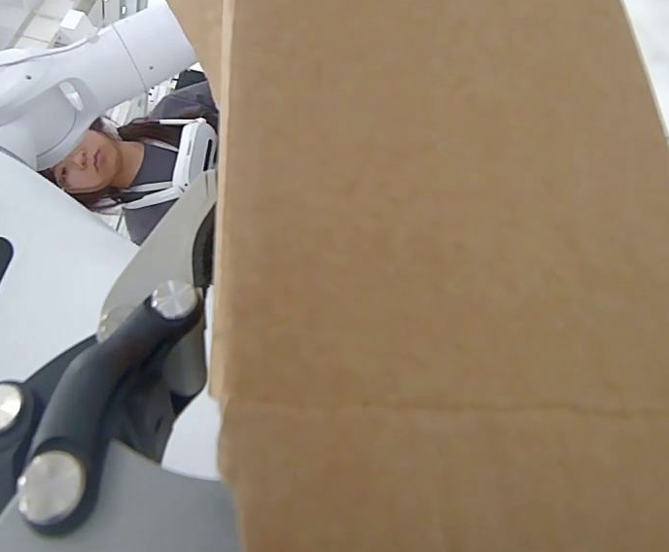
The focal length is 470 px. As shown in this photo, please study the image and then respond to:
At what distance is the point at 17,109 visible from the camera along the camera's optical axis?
1.406 ft

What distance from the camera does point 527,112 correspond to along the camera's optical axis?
2.90 inches

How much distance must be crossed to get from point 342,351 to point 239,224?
0.020 meters

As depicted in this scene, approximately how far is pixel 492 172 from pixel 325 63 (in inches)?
1.16

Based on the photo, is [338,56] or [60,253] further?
[60,253]

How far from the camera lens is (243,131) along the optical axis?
6.3cm

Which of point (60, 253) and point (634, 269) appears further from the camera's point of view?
point (60, 253)

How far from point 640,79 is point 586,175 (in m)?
0.022

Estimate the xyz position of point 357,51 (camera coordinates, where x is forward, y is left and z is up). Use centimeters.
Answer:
(6.9, -0.4, 3.5)

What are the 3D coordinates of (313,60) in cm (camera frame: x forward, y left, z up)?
(6.7, 0.3, 3.3)

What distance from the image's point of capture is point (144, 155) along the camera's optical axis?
3.104 ft

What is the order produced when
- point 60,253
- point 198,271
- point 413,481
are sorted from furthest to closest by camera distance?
1. point 60,253
2. point 198,271
3. point 413,481

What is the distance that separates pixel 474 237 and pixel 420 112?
2.0 centimetres

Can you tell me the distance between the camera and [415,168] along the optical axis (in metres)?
0.067

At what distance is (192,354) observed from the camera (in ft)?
0.262

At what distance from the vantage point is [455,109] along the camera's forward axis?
2.79 inches

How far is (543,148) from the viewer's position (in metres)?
0.073

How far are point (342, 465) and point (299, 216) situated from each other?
2.9cm

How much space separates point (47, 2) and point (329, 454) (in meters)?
7.073

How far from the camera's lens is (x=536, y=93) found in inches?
2.95

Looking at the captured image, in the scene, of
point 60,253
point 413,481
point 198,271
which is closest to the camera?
point 413,481

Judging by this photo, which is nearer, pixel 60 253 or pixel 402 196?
pixel 402 196

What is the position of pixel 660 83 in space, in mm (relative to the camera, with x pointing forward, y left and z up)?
(328, -224, 130)
